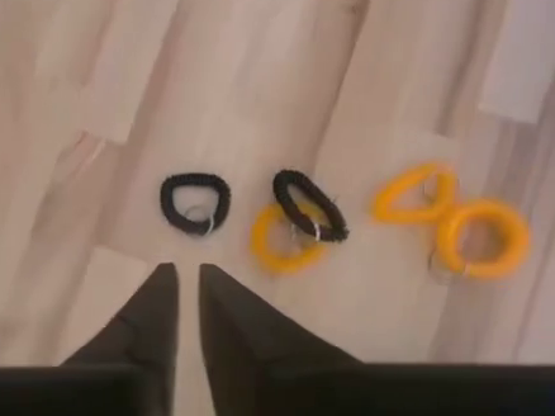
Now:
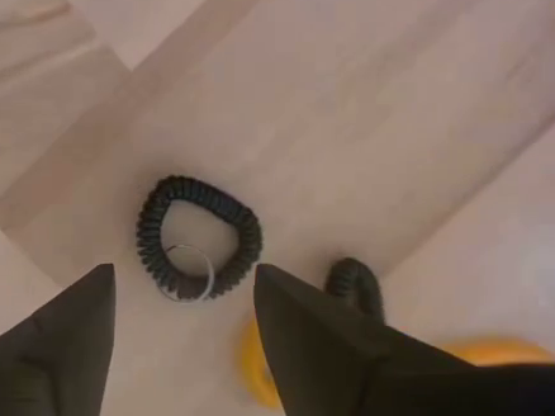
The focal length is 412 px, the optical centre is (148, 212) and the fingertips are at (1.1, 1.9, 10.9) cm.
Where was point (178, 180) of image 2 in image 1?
[171, 177]
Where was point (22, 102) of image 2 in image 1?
[84, 183]
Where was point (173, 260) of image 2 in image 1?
[189, 217]
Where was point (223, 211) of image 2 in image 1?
[203, 182]
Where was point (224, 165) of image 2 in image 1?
[194, 155]
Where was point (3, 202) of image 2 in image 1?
[97, 229]
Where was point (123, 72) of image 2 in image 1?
[120, 147]
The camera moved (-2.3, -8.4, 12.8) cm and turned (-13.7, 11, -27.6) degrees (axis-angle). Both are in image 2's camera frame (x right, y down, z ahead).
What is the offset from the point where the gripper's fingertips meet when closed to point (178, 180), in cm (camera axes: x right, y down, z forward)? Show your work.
Match in image 1: (171, 177)
Lens distortion: small
With the camera's turn undone = (171, 177) rotated by (13.7, -11, 27.6) degrees = (132, 73)
Parallax in y = 73 − 180 = -107 px
Pixels from centre = 73 − 212 = -139 px
Depth = (focal length × move down − pixels from centre × move ahead) / parallax = (412 × (-8.4) − (-139) × 12.8) / (-107) = (-3460.8 − (-1779.2)) / (-107) = -1681.6 / (-107) = 15.7 cm
Right of the camera = (x − centre x) × depth / focal length = (178 − 148) × 15.7 / 412 = 1.1 cm
Down from the camera = (y − centre y) × depth / focal length = (180 − 212) × 15.7 / 412 = -1.2 cm
From the fingertips = (right, down, depth) − fingertips = (1.1, -1.2, 15.7) − (1.1, 1.9, 10.9) = (0.0, -3.1, 4.8) cm
Between the fingers? no
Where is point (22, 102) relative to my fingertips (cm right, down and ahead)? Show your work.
Match in image 1: (84, 183)
Lens distortion: small
With the camera's turn undone = (84, 183) rotated by (13.7, -11, 27.6) degrees = (45, 30)
Parallax in y = 30 − 102 = -72 px
Pixels from centre = 30 − 212 = -182 px
Depth = (focal length × move down − pixels from centre × move ahead) / parallax = (412 × (-8.4) − (-182) × 12.8) / (-72) = (-3460.8 − (-2329.6)) / (-72) = -1131.2 / (-72) = 15.7 cm
Right of the camera = (x − centre x) × depth / focal length = (22 − 148) × 15.7 / 412 = -4.8 cm
Down from the camera = (y − centre y) × depth / focal length = (102 − 212) × 15.7 / 412 = -4.2 cm
From the fingertips = (right, down, depth) − fingertips = (-4.8, -4.2, 15.7) − (1.1, 1.9, 10.9) = (-5.9, -6.1, 4.8) cm
Between the fingers? no
